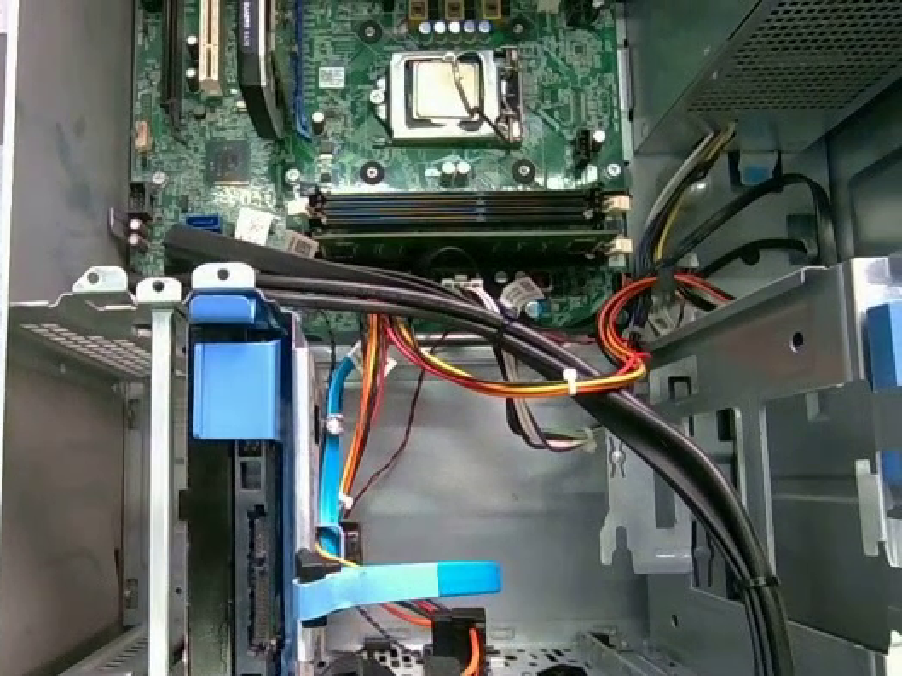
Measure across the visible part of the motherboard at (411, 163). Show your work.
Real size ≈ 24.3 cm
Edge pixels: (133, 163), (624, 163)
Size in the image = 624 - 133 = 491 px
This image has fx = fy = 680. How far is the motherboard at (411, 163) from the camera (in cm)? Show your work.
Distance = focal length * real size / size in the image = 680 * 24.3 / 491 = 33.7 cm
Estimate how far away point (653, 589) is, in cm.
30.9
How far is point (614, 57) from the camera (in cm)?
33.8
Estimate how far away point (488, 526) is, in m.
0.333
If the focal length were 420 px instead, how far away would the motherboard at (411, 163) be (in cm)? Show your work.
Distance = focal length * real size / size in the image = 420 * 24.3 / 491 = 20.8 cm
